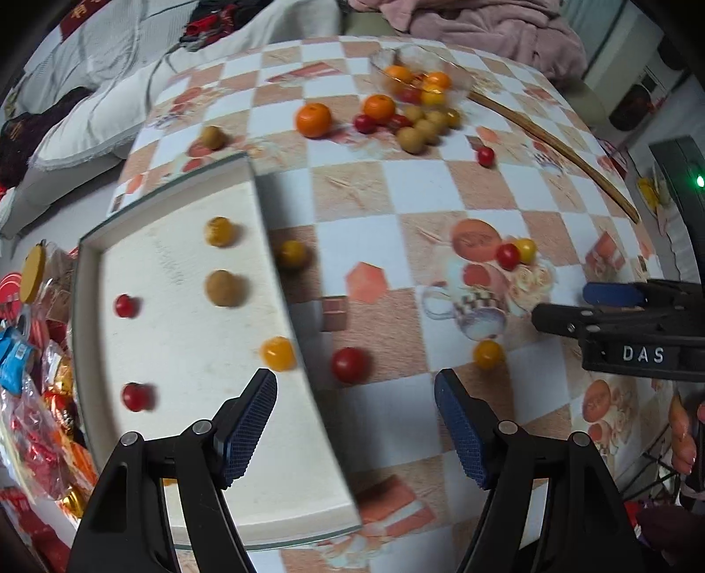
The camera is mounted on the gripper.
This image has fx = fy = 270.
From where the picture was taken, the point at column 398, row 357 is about 18.6 cm away.
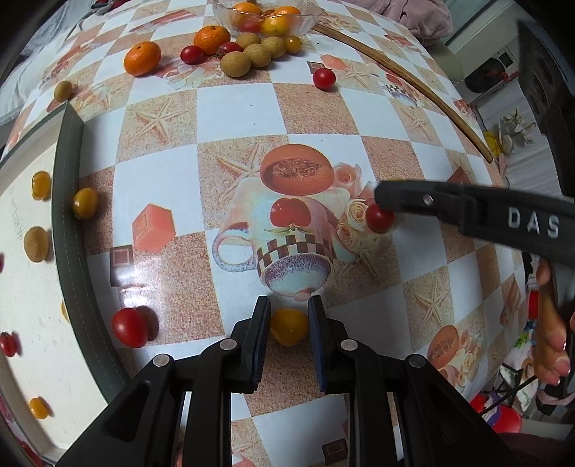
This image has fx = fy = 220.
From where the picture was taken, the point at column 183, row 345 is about 11.3 cm away.
